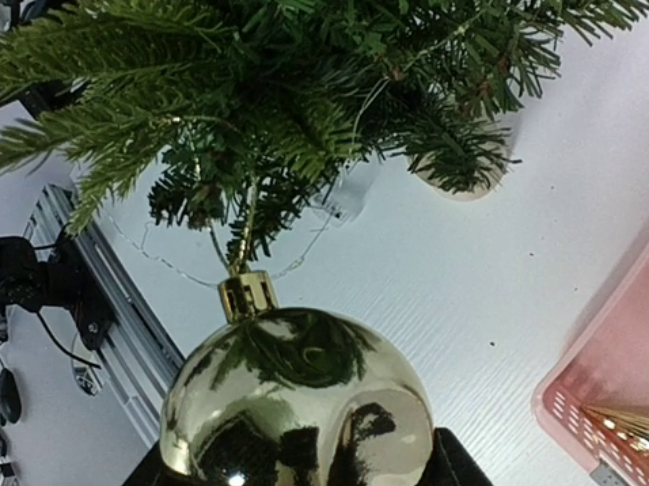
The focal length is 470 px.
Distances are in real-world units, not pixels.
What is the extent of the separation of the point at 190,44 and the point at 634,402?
14.19 inches

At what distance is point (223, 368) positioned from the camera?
80 millimetres

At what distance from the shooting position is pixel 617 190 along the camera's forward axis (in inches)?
12.31

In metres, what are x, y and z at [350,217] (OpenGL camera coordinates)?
(0.024, 0.023, -0.427)

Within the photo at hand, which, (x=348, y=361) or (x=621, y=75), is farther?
(x=621, y=75)

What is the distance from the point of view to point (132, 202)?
0.59m

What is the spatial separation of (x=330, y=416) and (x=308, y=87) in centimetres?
8.6

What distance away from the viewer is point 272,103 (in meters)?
0.12

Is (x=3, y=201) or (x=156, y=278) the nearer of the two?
(x=156, y=278)

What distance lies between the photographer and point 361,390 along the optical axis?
0.08 metres

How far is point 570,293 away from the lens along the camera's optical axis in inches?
12.72

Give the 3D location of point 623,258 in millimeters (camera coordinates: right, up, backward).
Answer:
(227, -14, -305)

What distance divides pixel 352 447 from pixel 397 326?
323 mm

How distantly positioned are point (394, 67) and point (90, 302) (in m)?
0.61

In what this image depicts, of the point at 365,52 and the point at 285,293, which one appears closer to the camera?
the point at 365,52

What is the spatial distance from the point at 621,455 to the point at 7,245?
676mm

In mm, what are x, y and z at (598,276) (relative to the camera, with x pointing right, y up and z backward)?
(208, -27, -314)

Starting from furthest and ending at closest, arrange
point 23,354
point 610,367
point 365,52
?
point 23,354, point 610,367, point 365,52

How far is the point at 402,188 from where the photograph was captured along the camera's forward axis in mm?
405

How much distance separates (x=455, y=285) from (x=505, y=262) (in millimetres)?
45

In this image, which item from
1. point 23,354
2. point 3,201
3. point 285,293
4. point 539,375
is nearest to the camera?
point 539,375

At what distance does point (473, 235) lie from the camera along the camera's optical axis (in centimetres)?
36.9

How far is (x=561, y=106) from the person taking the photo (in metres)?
0.34
